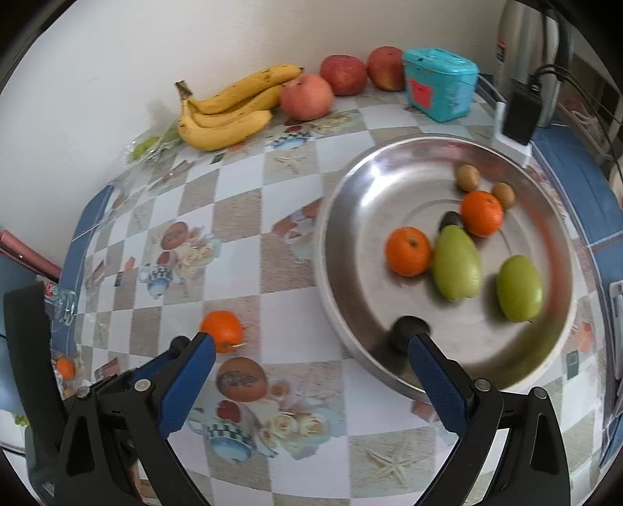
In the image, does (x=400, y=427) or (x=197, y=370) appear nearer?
(x=197, y=370)

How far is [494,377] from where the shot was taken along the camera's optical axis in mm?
117

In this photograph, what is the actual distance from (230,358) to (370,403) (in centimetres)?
12.3

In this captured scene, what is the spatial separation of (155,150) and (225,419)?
16.20 inches

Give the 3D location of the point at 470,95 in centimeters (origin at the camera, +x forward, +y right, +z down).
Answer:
(19.2, 20.4, -22.0)

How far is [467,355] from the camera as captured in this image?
0.466 feet

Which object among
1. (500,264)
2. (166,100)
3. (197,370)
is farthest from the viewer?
(166,100)

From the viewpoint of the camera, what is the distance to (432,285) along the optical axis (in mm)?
171

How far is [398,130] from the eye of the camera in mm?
241

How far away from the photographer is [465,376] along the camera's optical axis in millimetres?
68

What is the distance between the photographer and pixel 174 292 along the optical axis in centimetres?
24.0

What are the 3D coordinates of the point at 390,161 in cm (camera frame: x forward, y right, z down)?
(20.1, 7.6, -10.0)

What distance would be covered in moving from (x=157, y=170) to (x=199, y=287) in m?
0.32

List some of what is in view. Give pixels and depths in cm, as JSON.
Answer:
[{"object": "metal tray", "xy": [338, 217], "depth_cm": 19.0}]

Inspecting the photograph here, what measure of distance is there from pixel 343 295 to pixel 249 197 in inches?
6.36

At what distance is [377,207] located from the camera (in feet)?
0.68

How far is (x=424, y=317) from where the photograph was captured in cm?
16.4

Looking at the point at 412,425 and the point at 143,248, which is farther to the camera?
the point at 143,248
